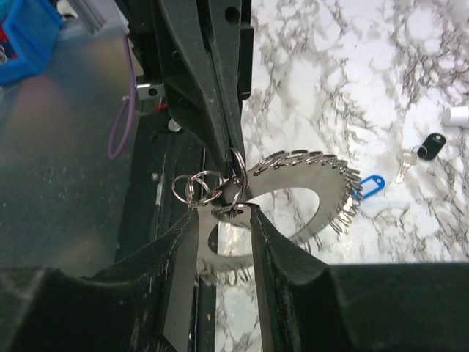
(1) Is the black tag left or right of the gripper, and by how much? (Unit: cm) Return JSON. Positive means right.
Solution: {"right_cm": 27.6}
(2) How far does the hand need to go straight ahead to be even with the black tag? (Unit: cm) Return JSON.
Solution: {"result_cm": 20.1}
